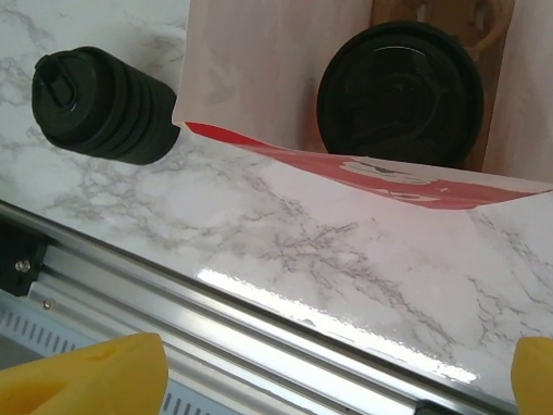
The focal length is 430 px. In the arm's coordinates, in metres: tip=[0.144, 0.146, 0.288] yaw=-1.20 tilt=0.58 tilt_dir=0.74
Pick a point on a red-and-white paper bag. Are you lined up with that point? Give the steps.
Red-and-white paper bag: at (261, 25)
Where the gripper would land: (416, 268)
Gap right in the picture ≈ -0.045 m
Gap up in the picture ≈ 0.110 m
Picture right, in the arm's axes = (cos(yaw), sin(yaw)) = (cos(-1.20), sin(-1.20)) = (0.362, -0.932)
Picture up, in the arm's axes = (-sin(yaw), cos(yaw)) = (0.932, 0.362)
Move = gap right × picture right + gap up × picture up = -0.045 × (0.362, -0.932) + 0.110 × (0.932, 0.362) = (0.086, 0.082) m
Target = tip + move = (0.144, 0.146) + (0.086, 0.082) = (0.230, 0.228) m
Length of the move = √(0.086² + 0.082²) = 0.119 m
Lined up (within 0.02 m)? 0.119 ≥ 0.02, so no
